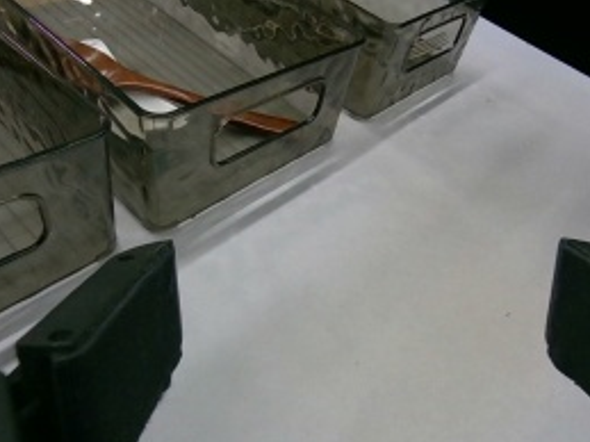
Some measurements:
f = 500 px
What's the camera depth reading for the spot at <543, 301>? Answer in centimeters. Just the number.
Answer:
28.2
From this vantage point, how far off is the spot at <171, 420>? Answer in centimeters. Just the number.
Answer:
20.3
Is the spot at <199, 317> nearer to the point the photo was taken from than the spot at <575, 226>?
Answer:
yes
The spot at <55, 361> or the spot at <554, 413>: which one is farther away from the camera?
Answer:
spot at <554, 413>
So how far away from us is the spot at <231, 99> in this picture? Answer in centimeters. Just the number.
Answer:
23.3
